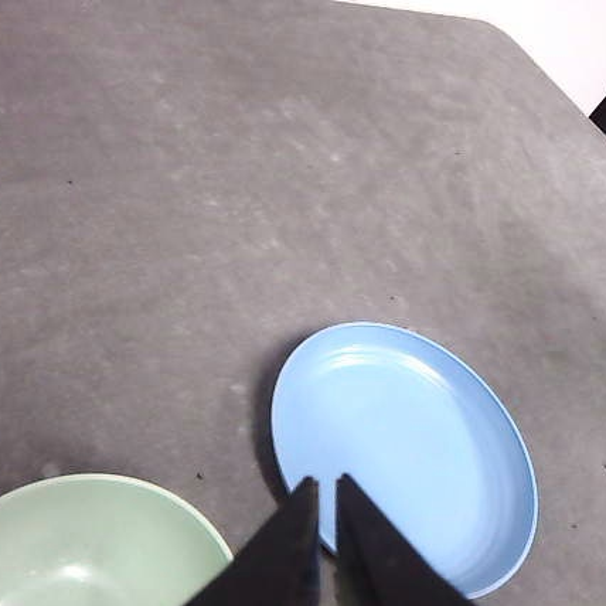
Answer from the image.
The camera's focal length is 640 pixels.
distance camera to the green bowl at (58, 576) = 31 cm
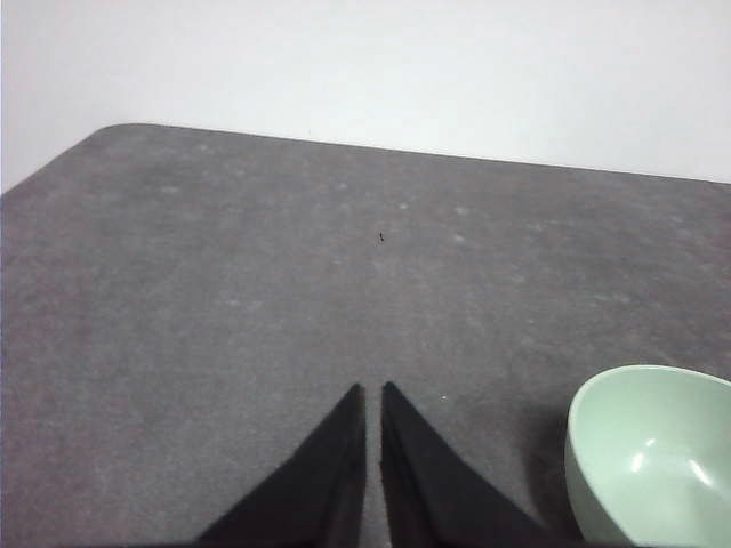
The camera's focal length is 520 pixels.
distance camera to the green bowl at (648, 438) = 27 cm
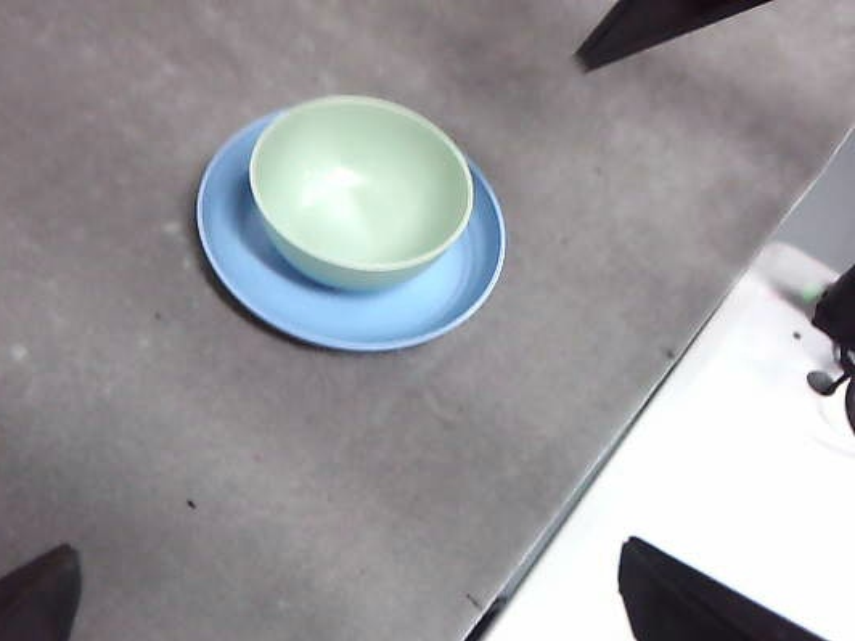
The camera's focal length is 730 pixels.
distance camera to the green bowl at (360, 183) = 51 cm
